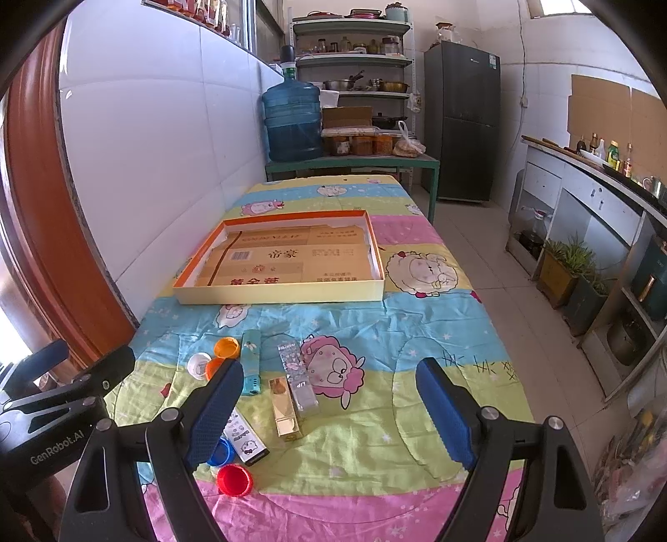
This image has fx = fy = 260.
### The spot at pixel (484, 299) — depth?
Close to 1071 mm.

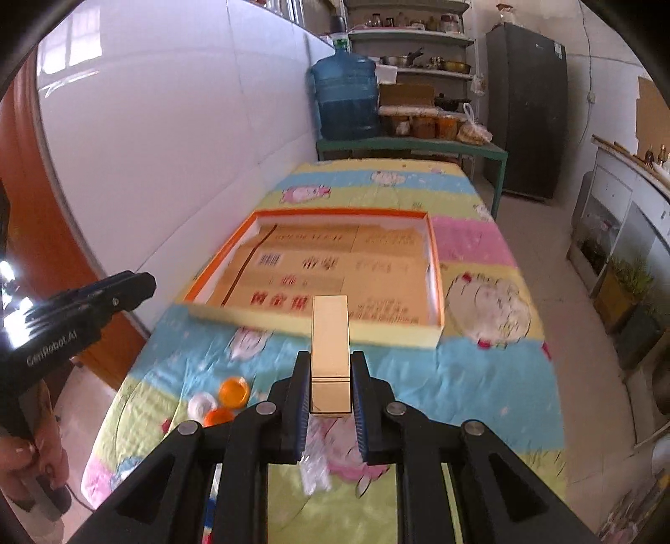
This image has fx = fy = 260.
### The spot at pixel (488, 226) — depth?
Close to 391 mm.

